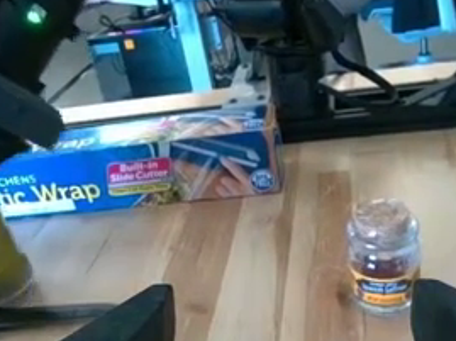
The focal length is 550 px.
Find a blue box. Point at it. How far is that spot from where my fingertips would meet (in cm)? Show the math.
Where the fingertips would meet: at (290, 306), depth ≈ 11.0 cm
Blue box: at (192, 155), depth ≈ 44.8 cm
Ahead = object depth − fingertip depth = 44.8 − 11.0 = 33.8 cm
Right of the fingertips ≈ -4.8 cm
Down from the fingertips ≈ -6.4 cm
Total distance = √(ahead² + right² + down²) = √(33.8² + (-4.8)² + (-6.4)²) = 34.7 cm
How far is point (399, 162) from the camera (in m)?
0.463
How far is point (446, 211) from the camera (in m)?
0.390
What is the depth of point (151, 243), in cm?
42.4
